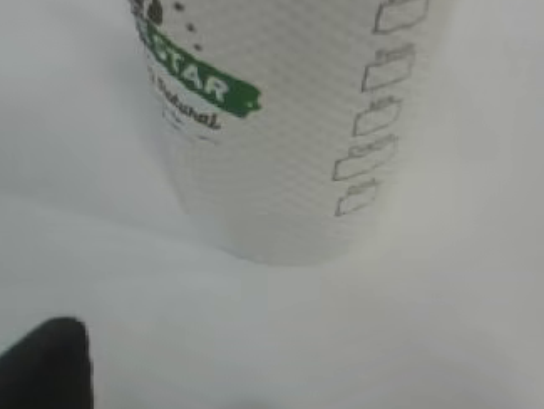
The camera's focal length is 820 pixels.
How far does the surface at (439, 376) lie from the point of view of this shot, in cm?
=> 18.1 centimeters.
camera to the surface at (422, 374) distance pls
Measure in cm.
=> 18.1 centimeters.
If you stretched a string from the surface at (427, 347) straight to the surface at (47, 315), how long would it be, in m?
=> 0.086 meters.
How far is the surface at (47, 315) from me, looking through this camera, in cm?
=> 19.1 centimeters.
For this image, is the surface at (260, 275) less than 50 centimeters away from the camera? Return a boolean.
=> True
